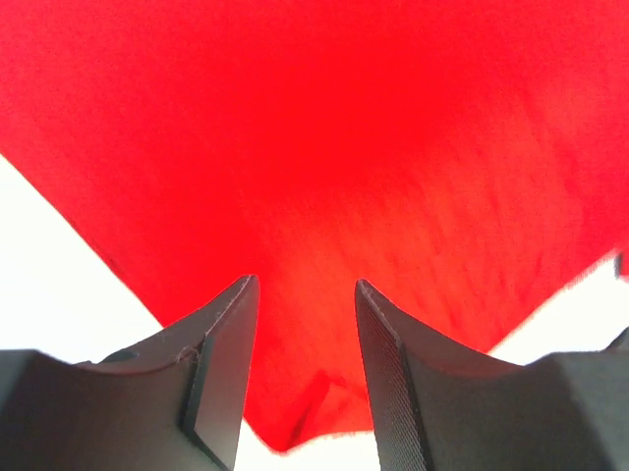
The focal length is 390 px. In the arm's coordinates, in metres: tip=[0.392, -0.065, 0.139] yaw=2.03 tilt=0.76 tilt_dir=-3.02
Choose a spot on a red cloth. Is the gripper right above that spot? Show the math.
Red cloth: at (428, 149)
Where the gripper would land: (249, 235)
Gap right in the picture ≈ 0.137 m
Gap up in the picture ≈ 0.062 m
Picture right, in the arm's axes = (cos(yaw), sin(yaw)) = (cos(2.03), sin(2.03)) = (-0.443, 0.896)
Picture up, in the arm's axes = (-sin(yaw), cos(yaw)) = (-0.896, -0.443)
Move = gap right · picture right + gap up · picture up = 0.137 · (-0.443, 0.896) + 0.062 · (-0.896, -0.443) = (-0.116, 0.095) m
Goal = tip + move = (0.392, -0.065) + (-0.116, 0.095) = (0.276, 0.030) m
Length of the move = √((-0.116)² + 0.095²) = 0.150 m
Lined up (within 0.02 m)? 0.150 ≥ 0.02, so no
